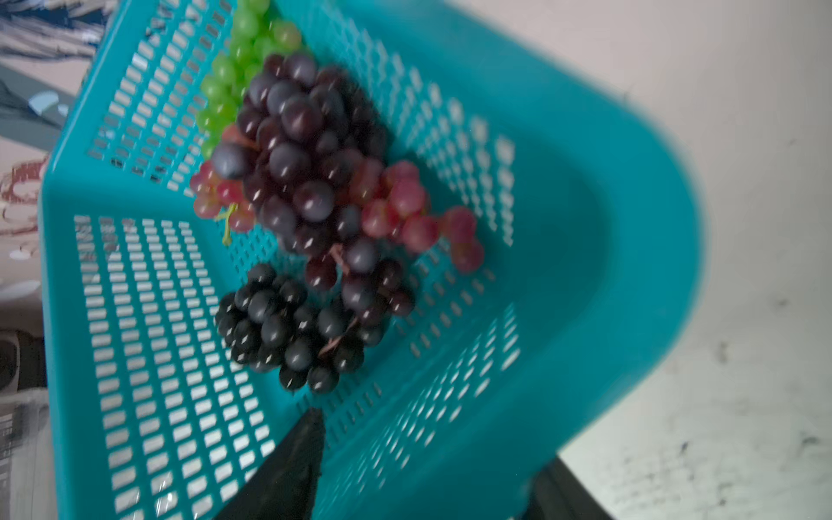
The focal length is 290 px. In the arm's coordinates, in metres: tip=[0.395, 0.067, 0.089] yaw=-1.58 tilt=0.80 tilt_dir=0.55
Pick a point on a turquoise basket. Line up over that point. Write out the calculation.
Turquoise basket: pixel (125, 333)
Going straight down, the gripper lands at: (481, 380)
Offset right in the image ≈ -0.225 m
Offset up in the image ≈ 0.021 m
Image right, in the arm's axes = (cos(yaw), sin(yaw)) = (cos(-1.58), sin(-1.58)) = (-0.009, -1.000)
Image up, in the arm's axes = (-sin(yaw), cos(yaw)) = (1.000, -0.009)
Move = offset right × image right + offset up × image up = -0.225 × (-0.009, -1.000) + 0.021 × (1.000, -0.009) = (0.023, 0.225) m
New position = tip + move = (0.395, 0.067) + (0.023, 0.225) = (0.418, 0.292) m
Distance to move = √(0.023² + 0.225²) = 0.226 m
Lined up before the move (within 0.02 m)? 0.226 ≥ 0.02, so no
